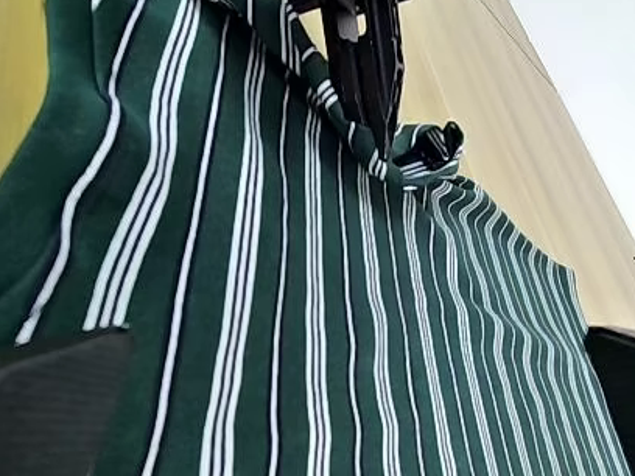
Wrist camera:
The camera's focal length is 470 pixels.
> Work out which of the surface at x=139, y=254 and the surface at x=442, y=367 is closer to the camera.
The surface at x=139, y=254.
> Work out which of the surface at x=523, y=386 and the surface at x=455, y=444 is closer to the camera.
The surface at x=455, y=444.
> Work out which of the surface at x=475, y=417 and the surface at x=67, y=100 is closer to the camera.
The surface at x=67, y=100.
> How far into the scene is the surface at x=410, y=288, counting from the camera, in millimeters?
It's roughly 269 mm from the lens.
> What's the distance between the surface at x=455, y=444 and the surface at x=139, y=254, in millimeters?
Looks like 181 mm.
